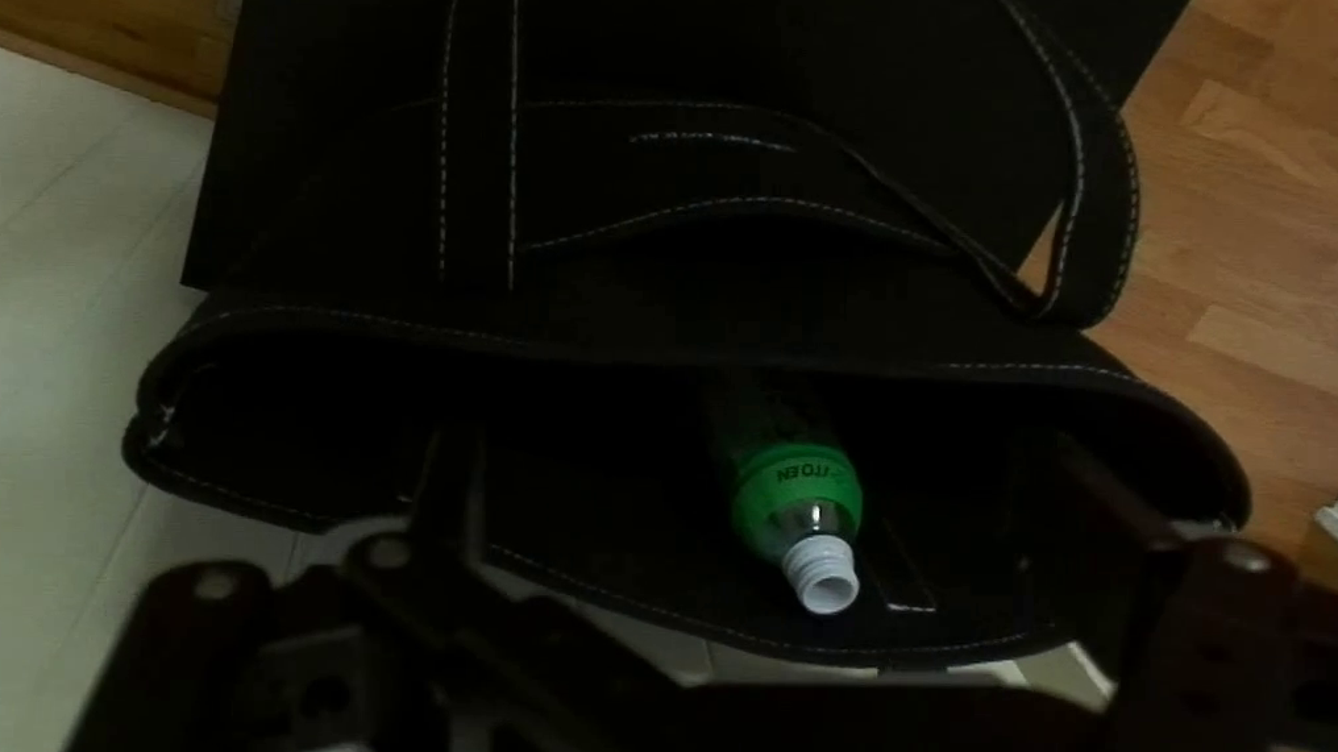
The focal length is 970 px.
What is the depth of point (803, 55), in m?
0.61
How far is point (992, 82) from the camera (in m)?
0.62
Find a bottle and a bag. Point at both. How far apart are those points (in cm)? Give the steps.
Bottle: at (797, 502), depth ≈ 44.7 cm
Bag: at (734, 166), depth ≈ 45.6 cm
Gap across the image ≈ 16.0 cm
Depth gap = 45.6 − 44.7 = 0.9 cm
Total distance = √(gap across the image² + depth gap²) = √(16.0² + 0.9²) = 16.0 cm
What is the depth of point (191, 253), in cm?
67.6
